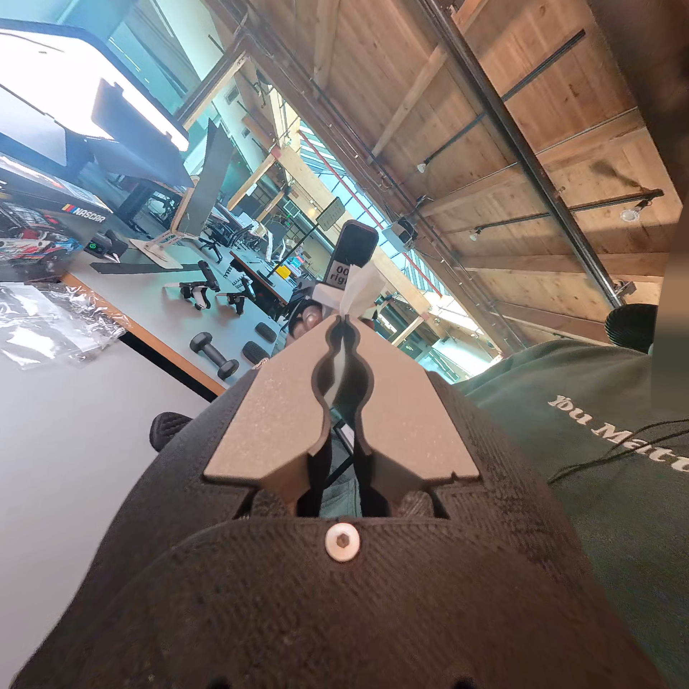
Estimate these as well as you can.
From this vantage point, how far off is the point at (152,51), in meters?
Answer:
4.693 meters or so.
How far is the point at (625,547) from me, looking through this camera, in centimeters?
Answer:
Somewhere near 15.9 centimeters.
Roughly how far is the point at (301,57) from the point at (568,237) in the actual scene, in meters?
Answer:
It comes to 4.763 meters.
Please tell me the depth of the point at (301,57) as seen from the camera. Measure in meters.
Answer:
Its depth is about 4.451 meters.
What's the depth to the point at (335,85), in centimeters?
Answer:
I'd estimate 441.6 centimeters.
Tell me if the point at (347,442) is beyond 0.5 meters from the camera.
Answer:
yep
